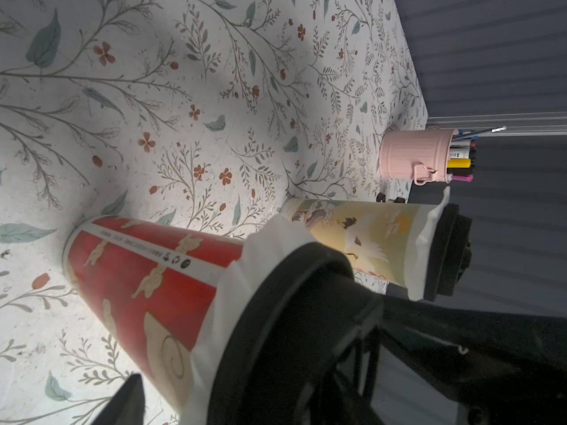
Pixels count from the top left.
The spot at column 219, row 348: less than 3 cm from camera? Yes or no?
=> No.
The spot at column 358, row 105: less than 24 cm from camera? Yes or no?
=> No.
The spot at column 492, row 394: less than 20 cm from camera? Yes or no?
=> Yes.
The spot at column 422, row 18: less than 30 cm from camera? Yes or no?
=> No.
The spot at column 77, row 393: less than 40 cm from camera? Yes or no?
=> Yes.
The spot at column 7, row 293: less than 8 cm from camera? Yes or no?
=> No.
